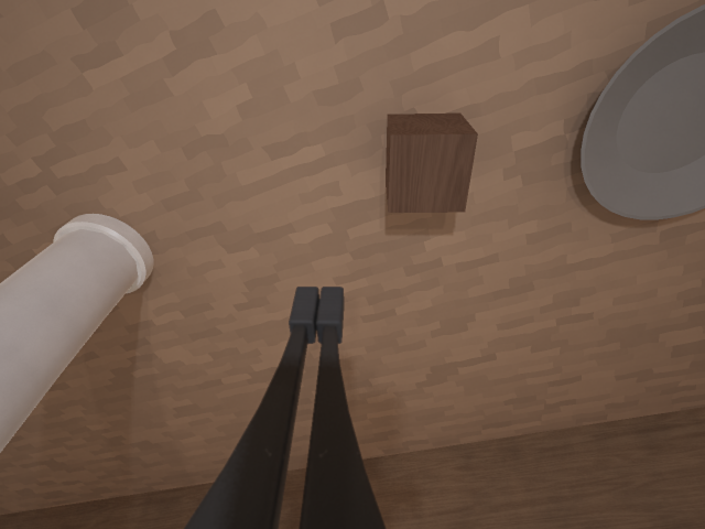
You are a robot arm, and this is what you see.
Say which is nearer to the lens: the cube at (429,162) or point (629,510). the cube at (429,162)
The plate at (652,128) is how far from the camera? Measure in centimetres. about 29.8 centimetres
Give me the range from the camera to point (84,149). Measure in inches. about 13.0 inches
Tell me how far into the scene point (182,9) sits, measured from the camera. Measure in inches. about 10.5 inches
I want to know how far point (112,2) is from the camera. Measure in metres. about 0.267 metres
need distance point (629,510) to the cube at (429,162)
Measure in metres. about 0.538 metres
